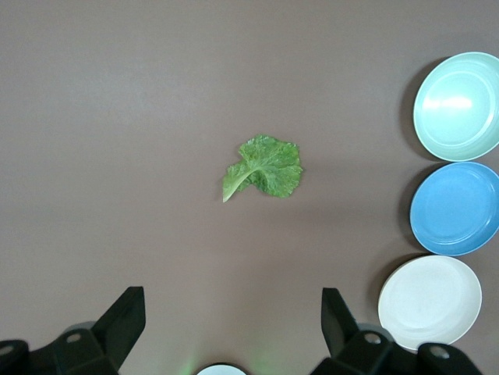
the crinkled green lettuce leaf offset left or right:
43 mm right.
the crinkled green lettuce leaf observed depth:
586 mm.
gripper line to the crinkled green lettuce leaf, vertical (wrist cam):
73 mm up.
